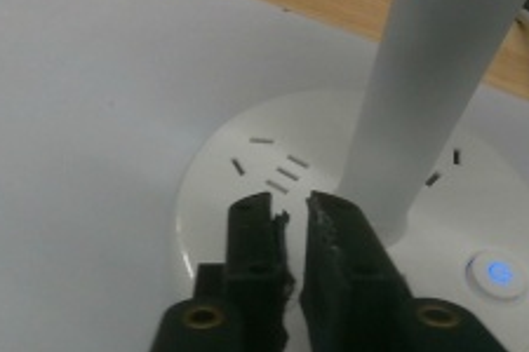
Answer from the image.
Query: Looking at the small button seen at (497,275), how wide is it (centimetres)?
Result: 1.7
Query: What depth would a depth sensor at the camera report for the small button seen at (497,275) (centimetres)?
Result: 14.5
